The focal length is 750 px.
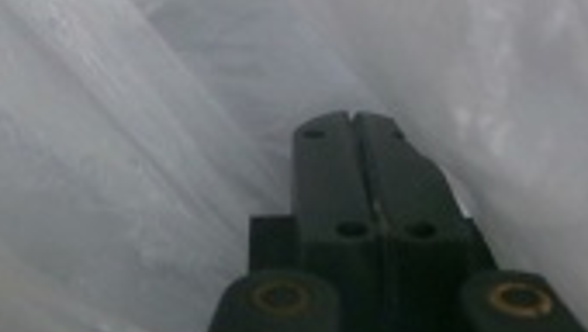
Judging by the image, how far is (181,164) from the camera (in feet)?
0.406

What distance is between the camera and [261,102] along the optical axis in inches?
4.97

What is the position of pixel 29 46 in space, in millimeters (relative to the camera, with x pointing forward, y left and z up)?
(115, 41, 18)

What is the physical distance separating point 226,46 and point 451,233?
0.058m

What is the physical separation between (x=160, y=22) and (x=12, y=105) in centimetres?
2.7

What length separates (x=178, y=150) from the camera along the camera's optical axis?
123 millimetres

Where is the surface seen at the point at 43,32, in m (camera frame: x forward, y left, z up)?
(0.115, 0.039, 0.021)

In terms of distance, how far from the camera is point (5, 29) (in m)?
0.114

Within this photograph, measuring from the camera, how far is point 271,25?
0.124 m

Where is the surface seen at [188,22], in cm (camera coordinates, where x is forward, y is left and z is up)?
(12.2, 1.7, 2.4)

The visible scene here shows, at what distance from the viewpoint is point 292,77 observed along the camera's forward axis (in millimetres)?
126

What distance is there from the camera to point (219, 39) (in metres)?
0.123

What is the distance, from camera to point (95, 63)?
118 millimetres

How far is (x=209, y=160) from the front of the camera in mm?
125
